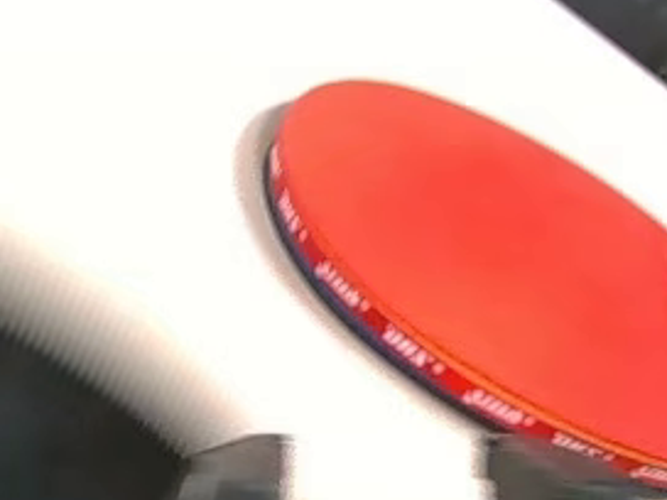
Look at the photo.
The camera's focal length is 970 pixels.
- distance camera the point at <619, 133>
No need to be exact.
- approximately 55cm
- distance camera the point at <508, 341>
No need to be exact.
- approximately 28cm
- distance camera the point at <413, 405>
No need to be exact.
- approximately 26cm
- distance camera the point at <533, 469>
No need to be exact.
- approximately 9cm
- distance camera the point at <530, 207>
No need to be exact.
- approximately 37cm
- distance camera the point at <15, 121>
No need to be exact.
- approximately 27cm
